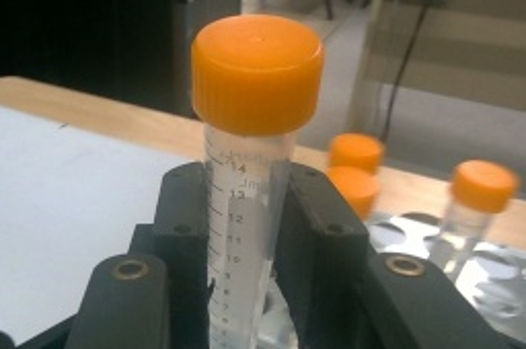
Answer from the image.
Q: Determine the physical width of the orange cap @ 255,52. I need it in millimeters.
A: Looks like 17 mm.
